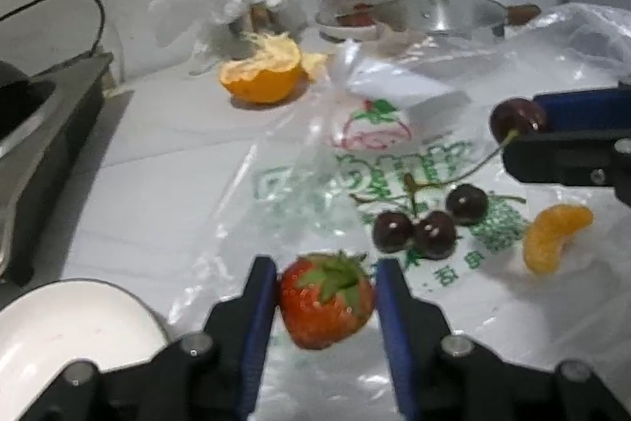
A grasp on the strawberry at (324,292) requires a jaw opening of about 2.8 centimeters.
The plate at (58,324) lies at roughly 20.7 centimeters from the camera.
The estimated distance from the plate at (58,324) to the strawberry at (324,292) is 21.2 centimeters.
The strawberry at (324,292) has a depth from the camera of 11.1 centimeters.
